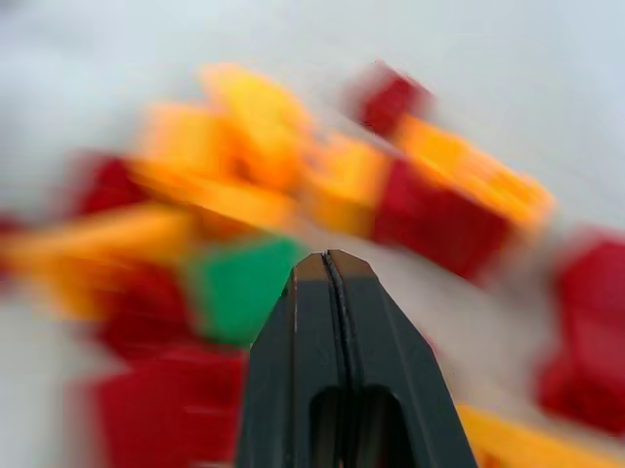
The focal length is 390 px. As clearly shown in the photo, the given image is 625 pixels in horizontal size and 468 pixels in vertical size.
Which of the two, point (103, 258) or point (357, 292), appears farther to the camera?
point (103, 258)

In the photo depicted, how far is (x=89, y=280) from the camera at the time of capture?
0.469ft

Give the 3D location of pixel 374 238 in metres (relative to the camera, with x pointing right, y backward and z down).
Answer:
(0.032, -0.181, 0.002)

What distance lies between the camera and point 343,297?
7.1 centimetres

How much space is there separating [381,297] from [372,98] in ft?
0.553

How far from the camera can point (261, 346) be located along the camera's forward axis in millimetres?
65

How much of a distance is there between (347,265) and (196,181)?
10.4 cm

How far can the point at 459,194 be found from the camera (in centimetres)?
16.5

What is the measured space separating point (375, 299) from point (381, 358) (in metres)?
0.013

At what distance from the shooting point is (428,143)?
0.183 metres

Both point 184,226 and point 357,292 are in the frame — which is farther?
point 184,226

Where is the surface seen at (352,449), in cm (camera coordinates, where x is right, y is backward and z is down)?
(0.7, -6.3, 3.6)

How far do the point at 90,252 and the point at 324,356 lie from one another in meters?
0.116

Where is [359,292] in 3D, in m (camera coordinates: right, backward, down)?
(0.010, -0.072, 0.011)

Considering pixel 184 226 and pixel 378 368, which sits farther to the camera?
pixel 184 226

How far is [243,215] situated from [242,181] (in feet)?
0.088

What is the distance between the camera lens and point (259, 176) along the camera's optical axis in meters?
0.181

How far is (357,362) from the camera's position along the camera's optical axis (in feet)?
0.199

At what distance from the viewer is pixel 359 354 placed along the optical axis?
61 millimetres

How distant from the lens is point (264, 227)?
0.158m

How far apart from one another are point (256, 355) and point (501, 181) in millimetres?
151
